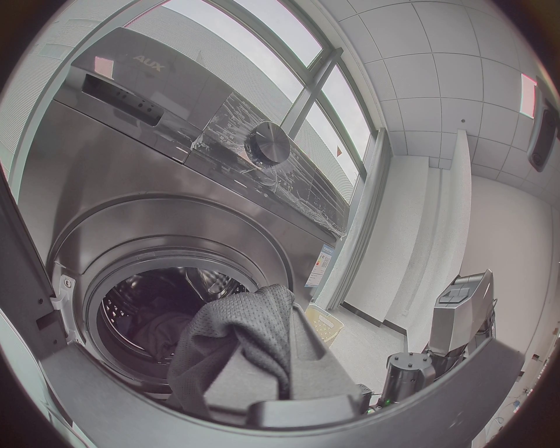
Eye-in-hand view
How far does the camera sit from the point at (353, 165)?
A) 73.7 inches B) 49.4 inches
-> A)
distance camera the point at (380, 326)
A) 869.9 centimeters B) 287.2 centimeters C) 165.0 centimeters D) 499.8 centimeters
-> C)
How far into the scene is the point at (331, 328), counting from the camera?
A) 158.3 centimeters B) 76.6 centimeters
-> B)
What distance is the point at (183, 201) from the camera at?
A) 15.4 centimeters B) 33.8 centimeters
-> A)
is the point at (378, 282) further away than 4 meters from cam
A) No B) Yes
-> A)
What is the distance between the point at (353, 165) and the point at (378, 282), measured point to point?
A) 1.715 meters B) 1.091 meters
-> A)
